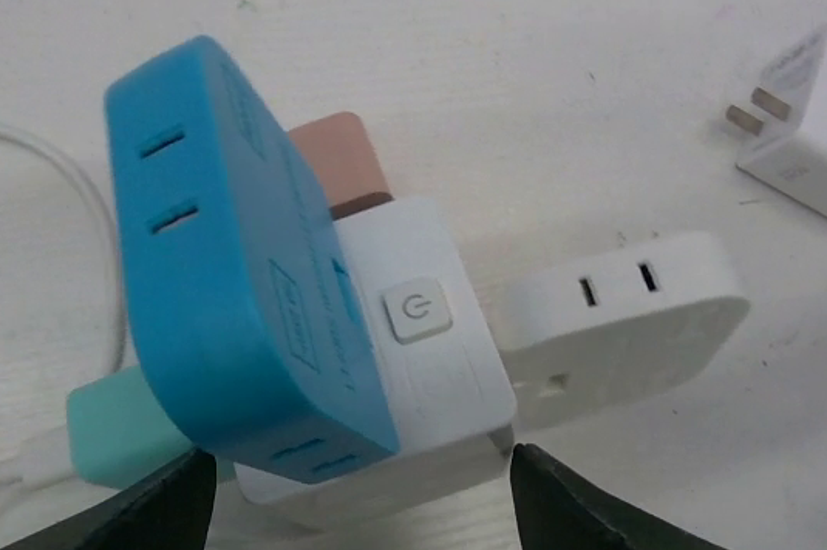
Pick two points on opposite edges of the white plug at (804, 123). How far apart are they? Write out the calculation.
Physical size ≈ 6.3 cm
Endpoints: (804, 39), (804, 204)
Size in pixels = 204 − 39 = 165 px
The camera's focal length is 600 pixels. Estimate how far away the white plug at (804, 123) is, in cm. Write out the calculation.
Depth = focal length × physical size ÷ size in pixels = 600 × 6.3 ÷ 165 = 22.9 cm
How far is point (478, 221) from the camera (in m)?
0.217
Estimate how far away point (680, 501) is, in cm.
22.2
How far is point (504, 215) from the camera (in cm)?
21.9
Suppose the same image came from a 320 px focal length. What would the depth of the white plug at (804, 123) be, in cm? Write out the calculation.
Depth = focal length × physical size ÷ size in pixels = 320 × 6.3 ÷ 165 = 12.2 cm
